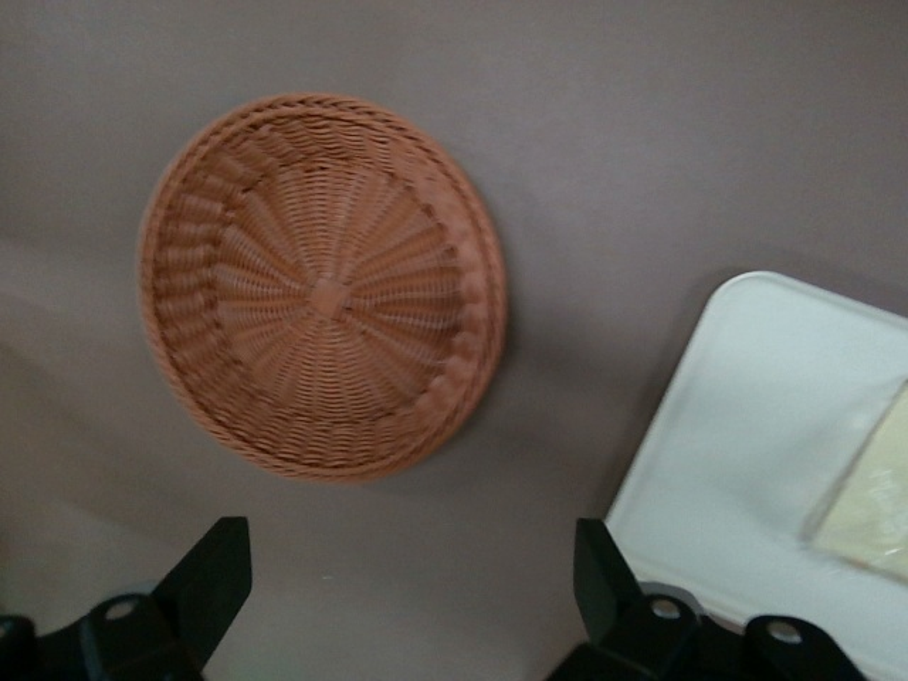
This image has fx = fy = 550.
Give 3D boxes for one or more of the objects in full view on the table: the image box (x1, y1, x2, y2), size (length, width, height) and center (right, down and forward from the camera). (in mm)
brown wicker basket: [139, 94, 506, 481]; [281, 280, 57]; [-102, -36, 439] mm

